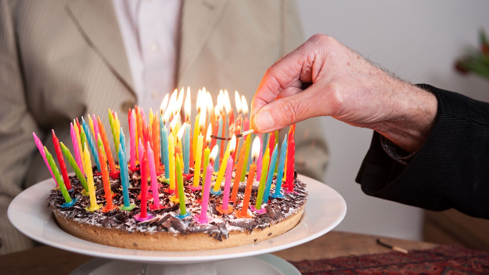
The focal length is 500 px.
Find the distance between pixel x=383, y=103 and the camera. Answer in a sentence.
The depth is 525 millimetres.

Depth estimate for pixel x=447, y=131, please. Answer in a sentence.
That's 556 millimetres.

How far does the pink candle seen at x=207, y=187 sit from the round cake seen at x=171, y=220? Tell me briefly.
approx 40 millimetres

